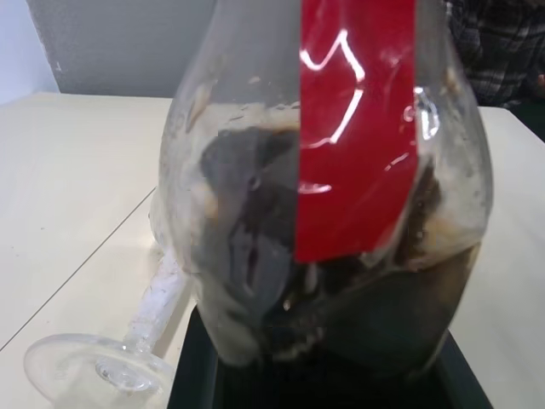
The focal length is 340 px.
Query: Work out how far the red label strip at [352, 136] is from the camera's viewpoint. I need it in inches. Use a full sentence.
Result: In camera coordinates, the red label strip at [352, 136] has a depth of 2.7 in.
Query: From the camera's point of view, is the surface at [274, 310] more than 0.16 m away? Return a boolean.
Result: False
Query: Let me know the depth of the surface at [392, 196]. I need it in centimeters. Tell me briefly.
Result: The surface at [392, 196] sits 6.9 cm from the camera.
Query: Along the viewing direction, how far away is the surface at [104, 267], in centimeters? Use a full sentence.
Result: Seen from the camera, the surface at [104, 267] lies at a depth of 25.0 cm.
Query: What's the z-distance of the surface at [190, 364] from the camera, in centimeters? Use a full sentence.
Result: From the lens, the surface at [190, 364] is about 6.9 cm away.
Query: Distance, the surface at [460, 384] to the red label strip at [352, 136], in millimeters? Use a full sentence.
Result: The vector from the surface at [460, 384] to the red label strip at [352, 136] has a length of 53 mm.
